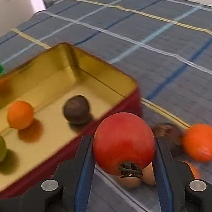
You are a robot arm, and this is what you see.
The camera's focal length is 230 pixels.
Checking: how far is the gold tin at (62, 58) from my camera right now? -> 37.1 centimetres.
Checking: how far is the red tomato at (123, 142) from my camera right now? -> 10.3 centimetres.
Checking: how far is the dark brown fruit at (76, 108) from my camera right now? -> 27.7 centimetres.
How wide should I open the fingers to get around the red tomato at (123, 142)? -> 3.0 centimetres.
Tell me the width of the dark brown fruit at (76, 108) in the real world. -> 3.5 centimetres.
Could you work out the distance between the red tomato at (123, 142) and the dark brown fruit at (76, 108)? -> 18.4 centimetres.
